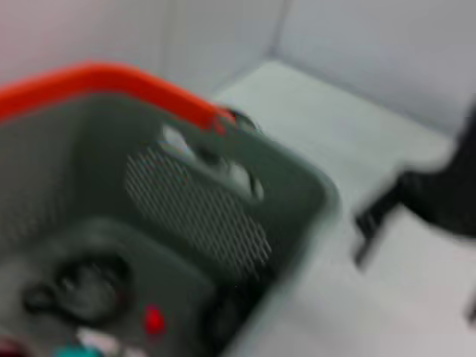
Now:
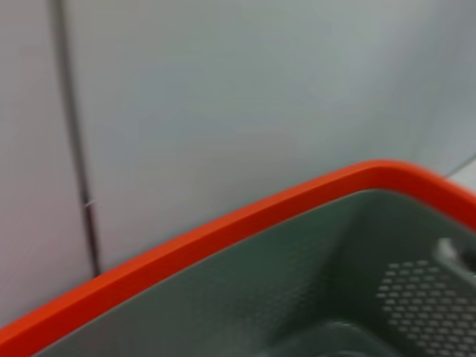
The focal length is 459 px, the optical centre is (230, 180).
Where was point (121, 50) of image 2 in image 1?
out of view
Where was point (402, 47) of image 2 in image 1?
out of view
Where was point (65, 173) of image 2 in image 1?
out of view
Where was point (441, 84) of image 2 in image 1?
[180, 7]
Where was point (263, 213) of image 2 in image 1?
out of view
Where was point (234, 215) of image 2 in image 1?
out of view
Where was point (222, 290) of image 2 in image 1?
out of view
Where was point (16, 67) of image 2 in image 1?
out of view
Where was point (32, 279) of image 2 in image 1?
out of view
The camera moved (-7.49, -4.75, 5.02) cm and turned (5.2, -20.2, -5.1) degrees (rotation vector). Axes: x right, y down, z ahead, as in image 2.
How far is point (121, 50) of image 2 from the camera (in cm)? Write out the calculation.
Match in image 1: out of view, so can't triangulate
Estimated depth ~ 24.4 cm
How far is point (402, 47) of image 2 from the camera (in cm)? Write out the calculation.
Match in image 1: out of view, so can't triangulate
Estimated depth ~ 41.3 cm
